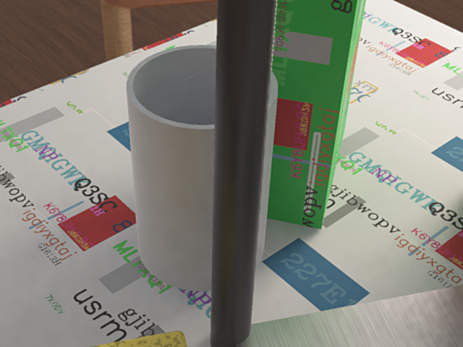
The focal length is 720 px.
nearer item, the spot at (349, 322) vs the spot at (319, 212)	The spot at (349, 322)
measured depth of the spot at (351, 324)	35.9 centimeters
depth of the spot at (124, 172)	45.9 centimeters
est. distance the spot at (349, 322) to the spot at (201, 144)	11.9 centimeters
the spot at (244, 276) distance from lens	31.7 centimeters
camera depth of the spot at (201, 144)	32.2 centimeters
